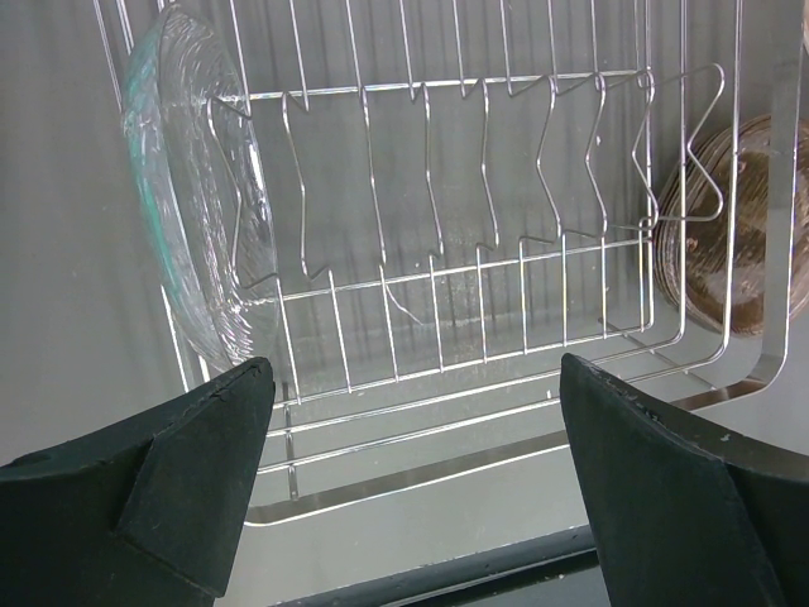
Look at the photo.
- By how much should the gripper move forward to bring its tips level with the brown plate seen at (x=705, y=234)?
- ~7 in
- By how much should the gripper move forward to bring its tips level with the dish rack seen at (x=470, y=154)?
- ~8 in
- Relative to the TCP, is the dish rack off to the right? Yes or no?
- yes
- The gripper needs to line up with the brown plate; what side-to-side move does that take?
- 8 in to the right
